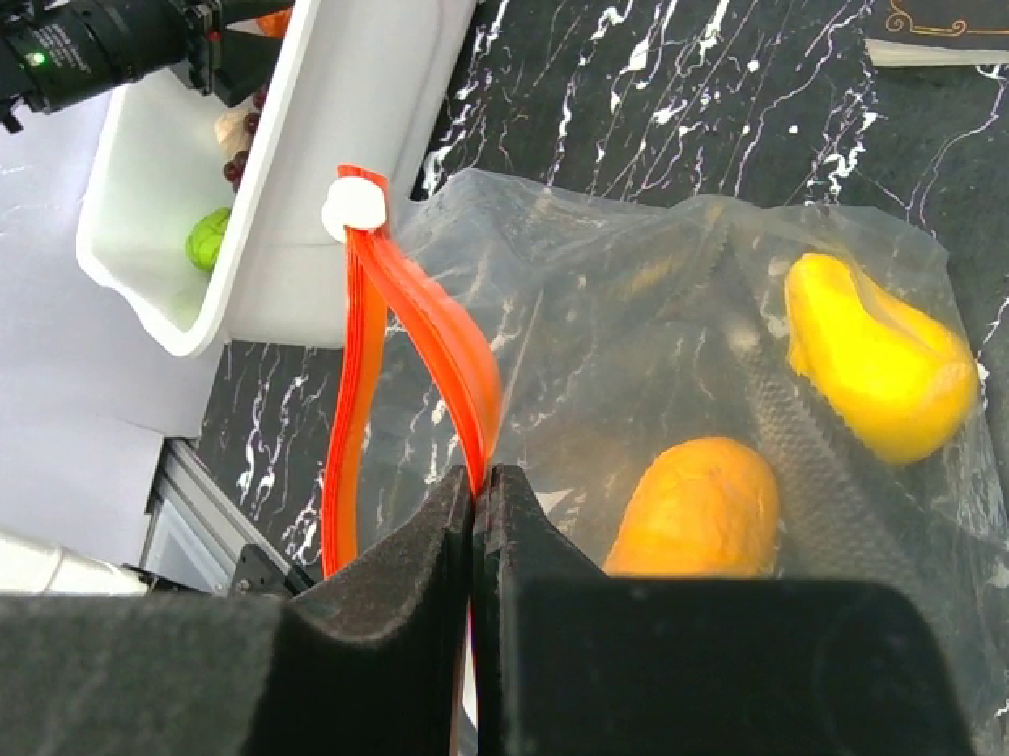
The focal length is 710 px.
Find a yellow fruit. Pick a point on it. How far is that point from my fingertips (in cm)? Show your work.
Where the fingertips would meet: at (478, 476), depth ≈ 14.9 cm
Yellow fruit: at (886, 363), depth ≈ 26.4 cm
Ahead = object depth − fingertip depth = 26.4 − 14.9 = 11.5 cm
Right of the fingertips ≈ 14.8 cm
Down from the fingertips ≈ -2.9 cm
Straight-line distance = √(ahead² + right² + down²) = √(11.5² + 14.8² + (-2.9)²) = 19.0 cm
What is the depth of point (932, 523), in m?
0.301
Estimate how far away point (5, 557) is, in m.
0.439
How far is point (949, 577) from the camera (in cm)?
29.3
